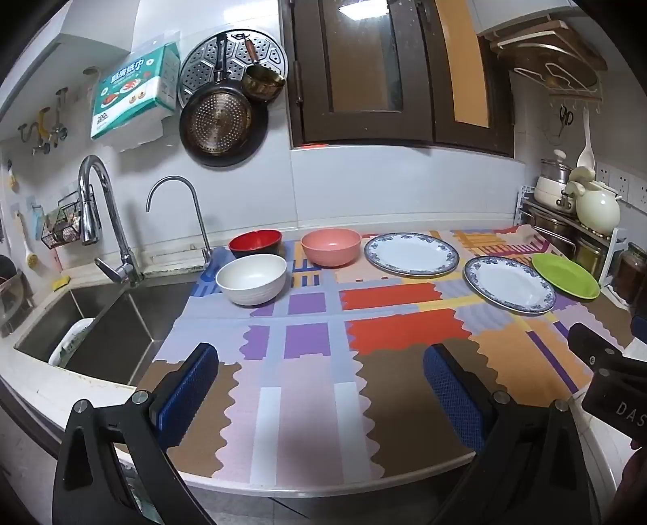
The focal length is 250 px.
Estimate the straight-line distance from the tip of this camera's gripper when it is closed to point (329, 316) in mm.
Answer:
245

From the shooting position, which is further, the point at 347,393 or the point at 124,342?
the point at 124,342

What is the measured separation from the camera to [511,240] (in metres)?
0.573

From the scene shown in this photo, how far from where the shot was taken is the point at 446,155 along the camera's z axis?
545 mm

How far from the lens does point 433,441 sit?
182mm

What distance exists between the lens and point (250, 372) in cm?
28.4

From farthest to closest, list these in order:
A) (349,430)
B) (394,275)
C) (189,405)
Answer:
(394,275) > (349,430) > (189,405)

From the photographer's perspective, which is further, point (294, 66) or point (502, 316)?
point (294, 66)

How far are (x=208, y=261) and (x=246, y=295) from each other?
22.0 cm

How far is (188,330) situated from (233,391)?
0.162 m

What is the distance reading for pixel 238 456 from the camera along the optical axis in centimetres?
18.3

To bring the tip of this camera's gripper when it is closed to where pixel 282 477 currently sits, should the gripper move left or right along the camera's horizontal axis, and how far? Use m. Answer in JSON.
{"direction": "left", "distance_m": 0.034}

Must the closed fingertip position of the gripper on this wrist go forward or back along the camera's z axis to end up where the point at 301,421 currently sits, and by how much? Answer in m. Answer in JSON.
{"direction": "forward", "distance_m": 0.092}

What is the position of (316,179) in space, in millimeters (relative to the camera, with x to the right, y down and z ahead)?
(-11, -228, 571)

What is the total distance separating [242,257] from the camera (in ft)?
1.576

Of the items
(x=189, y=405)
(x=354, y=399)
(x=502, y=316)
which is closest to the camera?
(x=189, y=405)

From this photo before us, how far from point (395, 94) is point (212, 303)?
0.642 meters

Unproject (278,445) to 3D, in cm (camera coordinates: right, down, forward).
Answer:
(-4.0, 16.7, 19.7)

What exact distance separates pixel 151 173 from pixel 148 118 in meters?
0.178

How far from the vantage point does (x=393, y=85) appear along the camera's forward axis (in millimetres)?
479

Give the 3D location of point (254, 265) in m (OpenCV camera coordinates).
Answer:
(-0.127, -0.016, 0.464)

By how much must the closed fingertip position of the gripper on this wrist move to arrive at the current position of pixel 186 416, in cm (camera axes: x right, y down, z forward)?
(-4.7, 1.6, -6.3)

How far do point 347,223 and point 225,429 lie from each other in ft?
1.752

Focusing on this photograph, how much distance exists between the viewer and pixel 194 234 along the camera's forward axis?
0.612 meters

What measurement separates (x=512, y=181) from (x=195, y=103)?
91.7 cm

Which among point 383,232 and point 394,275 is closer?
point 394,275

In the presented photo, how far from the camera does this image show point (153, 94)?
322 millimetres
